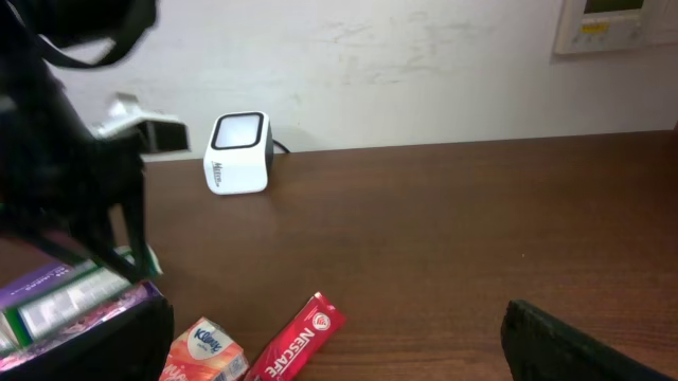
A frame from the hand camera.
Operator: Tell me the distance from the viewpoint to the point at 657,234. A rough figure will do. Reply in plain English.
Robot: The estimated depth of the point at 657,234 from the camera is 37 centimetres.
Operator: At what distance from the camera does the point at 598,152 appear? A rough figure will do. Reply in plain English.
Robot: Relative to the camera, the point at 598,152 sits at a depth of 54 centimetres.
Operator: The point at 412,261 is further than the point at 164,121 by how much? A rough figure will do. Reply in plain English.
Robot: Subtracting the depth of the point at 164,121 from that of the point at 412,261 gives 8 centimetres.
